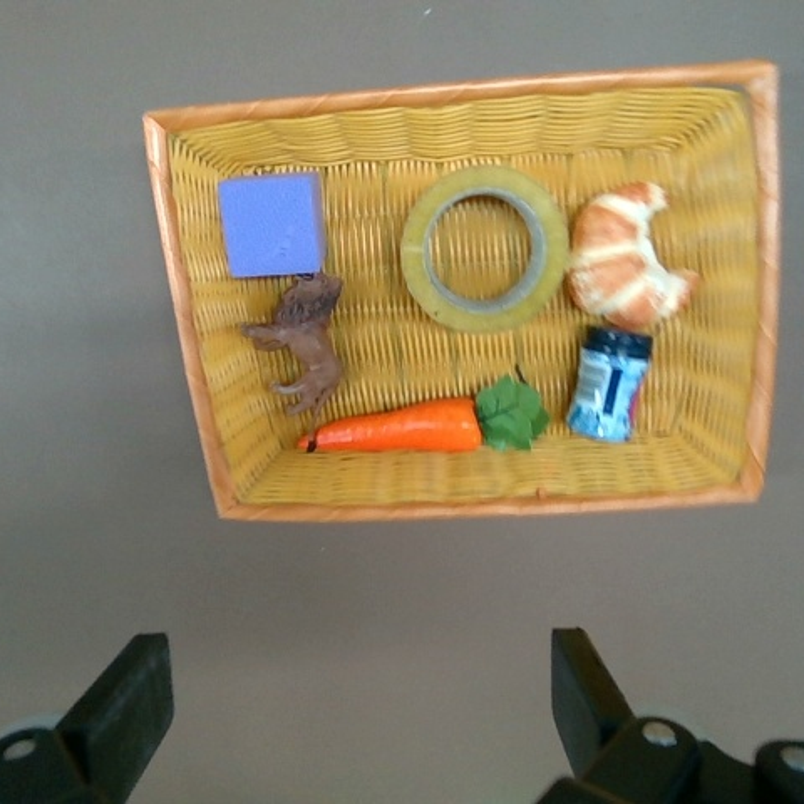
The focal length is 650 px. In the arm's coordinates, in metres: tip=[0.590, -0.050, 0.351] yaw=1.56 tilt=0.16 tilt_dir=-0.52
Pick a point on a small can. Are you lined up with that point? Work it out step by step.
Small can: pixel (615, 359)
Going straight down, the gripper lands at: (422, 366)
Error right in the picture ≈ 0.137 m
Error up in the picture ≈ 0.014 m
Picture right, in the arm's axes = (cos(yaw), sin(yaw)) = (cos(1.56), sin(1.56)) = (0.011, 1.000)
Picture up, in the arm's axes = (-sin(yaw), cos(yaw)) = (-1.000, 0.011)
Move = error right × picture right + error up × picture up = 0.137 × (0.011, 1.000) + 0.014 × (-1.000, 0.011) = (-0.012, 0.137) m
New position = tip + move = (0.590, -0.050) + (-0.012, 0.137) = (0.578, 0.087) m
Length of the move = √((-0.012)² + 0.137²) = 0.138 m
Lined up (within 0.02 m)? 0.138 ≥ 0.02, so no
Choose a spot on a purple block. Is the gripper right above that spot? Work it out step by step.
Purple block: pixel (273, 213)
Going straight down, the gripper lands at: (422, 366)
Error right in the picture ≈ -0.090 m
Error up in the picture ≈ 0.114 m
Picture right, in the arm's axes = (cos(yaw), sin(yaw)) = (cos(1.56), sin(1.56)) = (0.011, 1.000)
Picture up, in the arm's axes = (-sin(yaw), cos(yaw)) = (-1.000, 0.011)
Move = error right × picture right + error up × picture up = -0.090 × (0.011, 1.000) + 0.114 × (-1.000, 0.011) = (-0.115, -0.089) m
New position = tip + move = (0.590, -0.050) + (-0.115, -0.089) = (0.475, -0.139) m
Length of the move = √((-0.115)² + (-0.089)²) = 0.145 m
Lined up (within 0.02 m)? 0.145 ≥ 0.02, so no
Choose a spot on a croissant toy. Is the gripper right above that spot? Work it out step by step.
Croissant toy: pixel (615, 277)
Going straight down, the gripper lands at: (422, 366)
Error right in the picture ≈ 0.132 m
Error up in the picture ≈ 0.070 m
Picture right, in the arm's axes = (cos(yaw), sin(yaw)) = (cos(1.56), sin(1.56)) = (0.011, 1.000)
Picture up, in the arm's axes = (-sin(yaw), cos(yaw)) = (-1.000, 0.011)
Move = error right × picture right + error up × picture up = 0.132 × (0.011, 1.000) + 0.070 × (-1.000, 0.011) = (-0.069, 0.133) m
New position = tip + move = (0.590, -0.050) + (-0.069, 0.133) = (0.521, 0.083) m
Length of the move = √((-0.069)² + 0.133²) = 0.150 m
Lined up (within 0.02 m)? 0.150 ≥ 0.02, so no
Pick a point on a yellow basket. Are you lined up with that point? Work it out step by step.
Yellow basket: pixel (690, 129)
Going straight down, the gripper lands at: (422, 366)
Error right in the picture ≈ 0.181 m
Error up in the picture ≈ 0.166 m
Picture right, in the arm's axes = (cos(yaw), sin(yaw)) = (cos(1.56), sin(1.56)) = (0.011, 1.000)
Picture up, in the arm's axes = (-sin(yaw), cos(yaw)) = (-1.000, 0.011)
Move = error right × picture right + error up × picture up = 0.181 × (0.011, 1.000) + 0.166 × (-1.000, 0.011) = (-0.164, 0.183) m
New position = tip + move = (0.590, -0.050) + (-0.164, 0.183) = (0.426, 0.133) m
Length of the move = √((-0.164)² + 0.183²) = 0.246 m
Lined up (within 0.02 m)? 0.246 ≥ 0.02, so no
